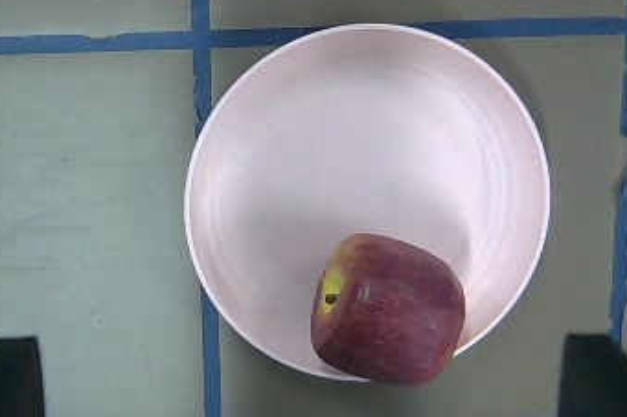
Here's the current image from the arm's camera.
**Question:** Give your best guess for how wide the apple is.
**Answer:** 7.7cm.

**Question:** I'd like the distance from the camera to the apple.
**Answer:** 41.6cm.

